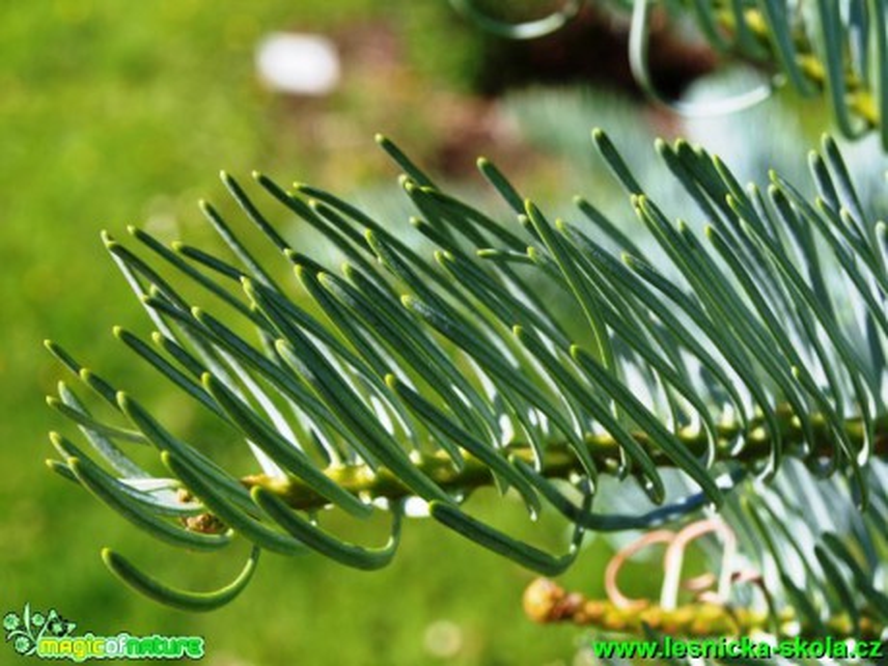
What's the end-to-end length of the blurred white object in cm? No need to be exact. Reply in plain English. The estimated length of the blurred white object is 9 cm.
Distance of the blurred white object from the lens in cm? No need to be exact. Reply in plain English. The estimated depth of the blurred white object from the camera is 235 cm.
